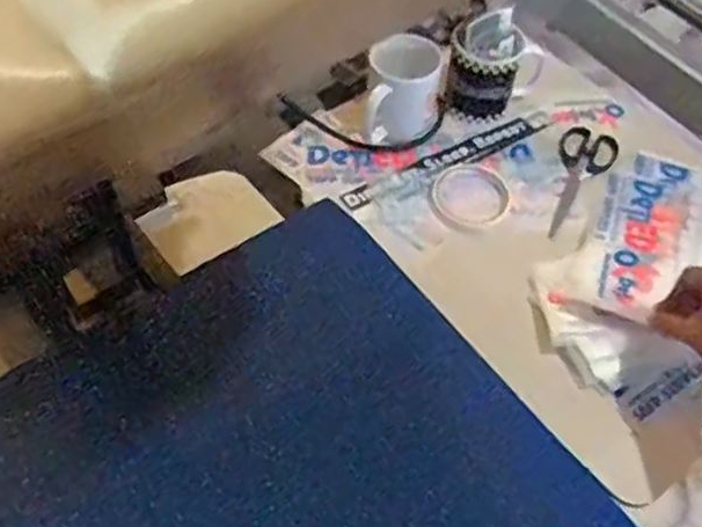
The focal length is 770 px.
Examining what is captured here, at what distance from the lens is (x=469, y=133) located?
2.959 ft

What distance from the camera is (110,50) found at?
140 millimetres

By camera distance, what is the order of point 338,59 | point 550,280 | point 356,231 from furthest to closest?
point 338,59
point 550,280
point 356,231

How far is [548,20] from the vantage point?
1.32m

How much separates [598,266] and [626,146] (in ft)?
0.66

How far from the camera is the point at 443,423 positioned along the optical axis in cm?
62.1

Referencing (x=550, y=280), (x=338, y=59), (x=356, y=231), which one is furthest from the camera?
(x=338, y=59)

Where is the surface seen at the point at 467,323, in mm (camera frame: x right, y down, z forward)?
(117, 61, 779)

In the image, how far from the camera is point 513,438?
23.42 inches

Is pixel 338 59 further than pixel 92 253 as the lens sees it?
Yes

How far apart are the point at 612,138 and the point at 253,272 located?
47.9 cm

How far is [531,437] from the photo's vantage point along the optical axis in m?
0.59

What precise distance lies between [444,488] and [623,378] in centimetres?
21.7

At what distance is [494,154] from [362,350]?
0.36 m

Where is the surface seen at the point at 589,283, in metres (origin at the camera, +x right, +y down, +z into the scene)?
(0.235, 0.020, 0.765)

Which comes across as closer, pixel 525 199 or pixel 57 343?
pixel 57 343

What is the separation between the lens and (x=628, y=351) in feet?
2.35

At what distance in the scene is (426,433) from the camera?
2.048ft

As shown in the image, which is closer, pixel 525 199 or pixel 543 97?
pixel 525 199

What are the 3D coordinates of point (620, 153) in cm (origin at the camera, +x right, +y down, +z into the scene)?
(31.1, -12.7, 89.9)

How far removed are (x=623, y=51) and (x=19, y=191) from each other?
36.32 inches

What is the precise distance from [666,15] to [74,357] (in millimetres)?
912

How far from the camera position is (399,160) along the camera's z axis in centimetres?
87.1
